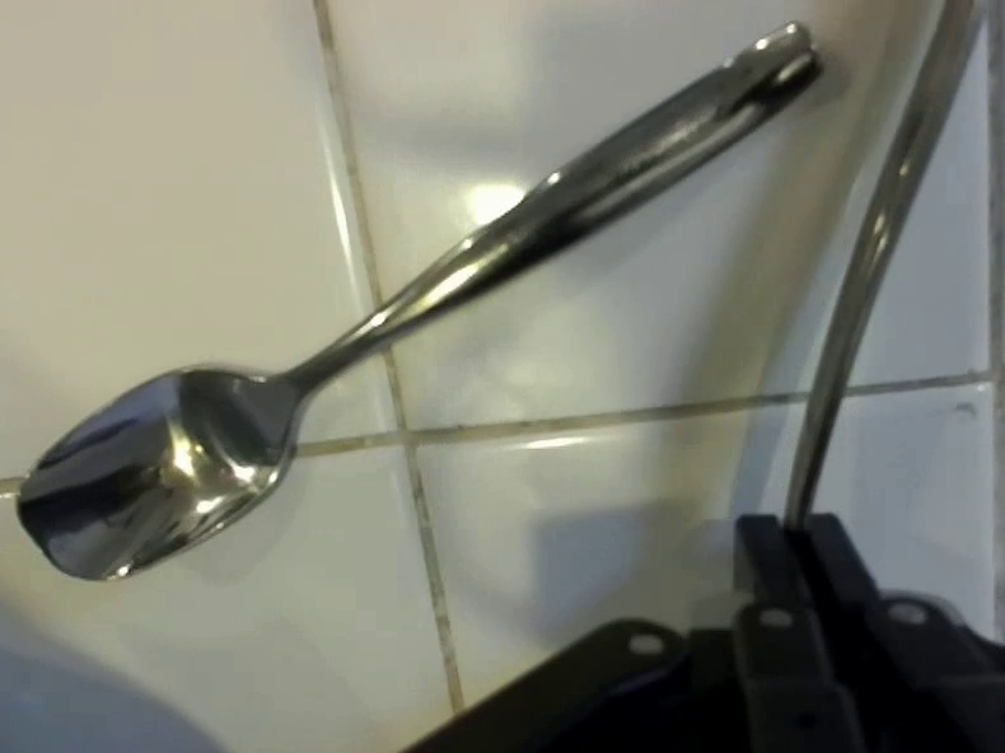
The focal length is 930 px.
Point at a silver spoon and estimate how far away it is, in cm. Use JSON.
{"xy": [519, 243], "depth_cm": 17.0}
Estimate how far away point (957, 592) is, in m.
0.191
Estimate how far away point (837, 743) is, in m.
0.094
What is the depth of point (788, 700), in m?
0.102
